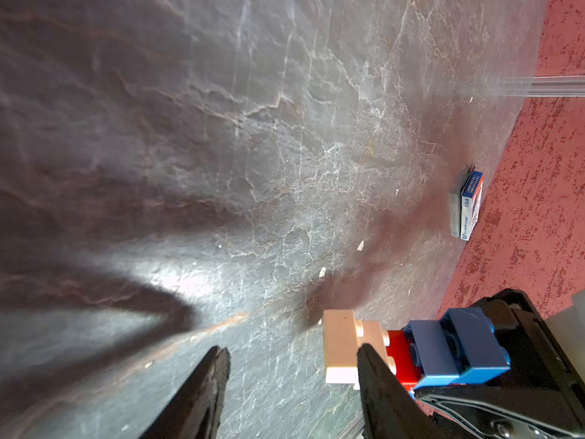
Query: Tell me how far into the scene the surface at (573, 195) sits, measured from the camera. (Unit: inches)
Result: 23.4 in
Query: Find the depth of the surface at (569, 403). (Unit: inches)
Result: 5.7 in
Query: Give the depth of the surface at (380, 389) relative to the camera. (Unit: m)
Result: 0.072 m
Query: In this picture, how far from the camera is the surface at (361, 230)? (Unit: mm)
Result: 189 mm
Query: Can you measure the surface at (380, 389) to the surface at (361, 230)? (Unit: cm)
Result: 12.6 cm
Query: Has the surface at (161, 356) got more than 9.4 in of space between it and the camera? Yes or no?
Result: No
